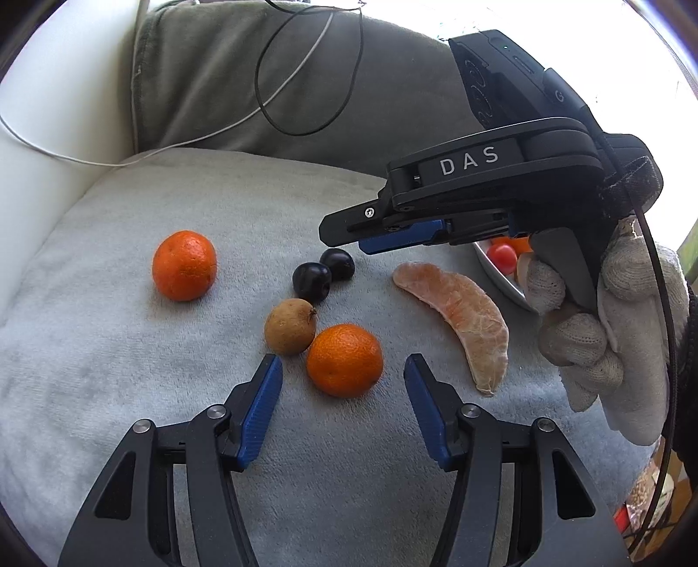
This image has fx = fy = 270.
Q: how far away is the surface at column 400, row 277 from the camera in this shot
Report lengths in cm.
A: 18.2
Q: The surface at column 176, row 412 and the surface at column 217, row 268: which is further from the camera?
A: surface at column 217, row 268
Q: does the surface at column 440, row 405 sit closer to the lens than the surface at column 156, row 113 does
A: yep
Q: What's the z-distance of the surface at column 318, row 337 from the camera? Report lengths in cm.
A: 12.4
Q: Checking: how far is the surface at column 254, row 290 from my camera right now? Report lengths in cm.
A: 15.4
